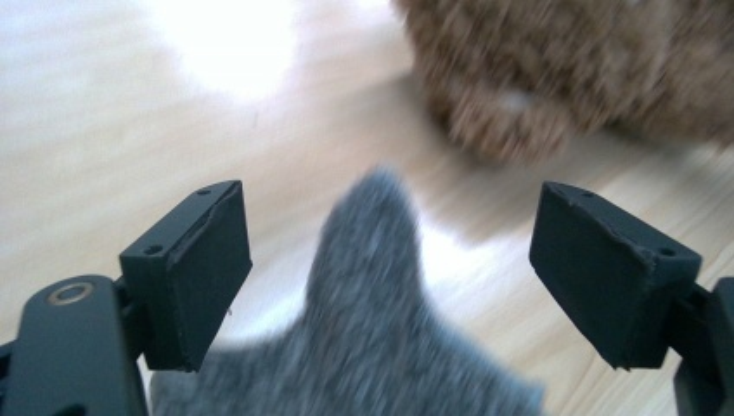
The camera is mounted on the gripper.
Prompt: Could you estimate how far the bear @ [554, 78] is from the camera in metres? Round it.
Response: Its depth is about 0.21 m.

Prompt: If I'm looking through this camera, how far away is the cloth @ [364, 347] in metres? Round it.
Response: About 0.16 m from the camera.

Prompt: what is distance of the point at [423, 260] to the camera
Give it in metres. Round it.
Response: I'd estimate 0.19 m.

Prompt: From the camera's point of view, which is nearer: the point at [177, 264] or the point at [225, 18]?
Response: The point at [177, 264] is the nearer one.

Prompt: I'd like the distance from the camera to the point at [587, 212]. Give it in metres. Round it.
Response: It's roughly 0.08 m from the lens.

